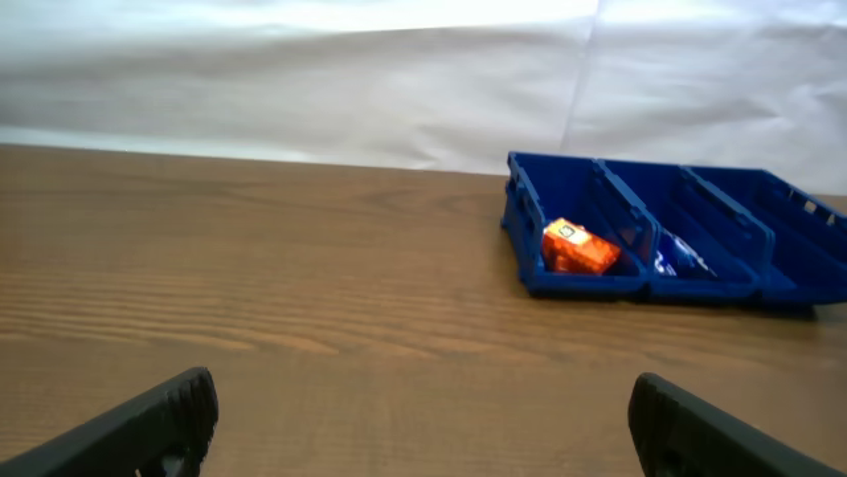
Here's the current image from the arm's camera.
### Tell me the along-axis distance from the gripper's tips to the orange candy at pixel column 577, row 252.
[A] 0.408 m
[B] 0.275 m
[B] 0.275 m

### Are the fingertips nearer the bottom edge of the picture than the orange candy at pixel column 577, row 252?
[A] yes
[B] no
[A] yes

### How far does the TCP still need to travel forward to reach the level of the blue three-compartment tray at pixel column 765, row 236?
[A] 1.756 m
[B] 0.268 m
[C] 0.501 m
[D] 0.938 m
[B] 0.268 m

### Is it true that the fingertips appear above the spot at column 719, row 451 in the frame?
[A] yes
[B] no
[A] yes

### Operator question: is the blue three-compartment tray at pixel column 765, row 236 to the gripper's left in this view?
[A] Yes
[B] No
[B] No

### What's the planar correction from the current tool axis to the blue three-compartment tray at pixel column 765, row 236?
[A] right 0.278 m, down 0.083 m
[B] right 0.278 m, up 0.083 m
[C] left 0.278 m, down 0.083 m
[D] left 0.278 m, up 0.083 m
[A] right 0.278 m, down 0.083 m

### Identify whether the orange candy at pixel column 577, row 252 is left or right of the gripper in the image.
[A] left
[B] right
[B] right

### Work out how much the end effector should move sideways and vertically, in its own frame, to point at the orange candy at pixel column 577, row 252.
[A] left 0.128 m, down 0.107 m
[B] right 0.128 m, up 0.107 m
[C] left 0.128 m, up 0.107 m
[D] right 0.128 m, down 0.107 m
[D] right 0.128 m, down 0.107 m

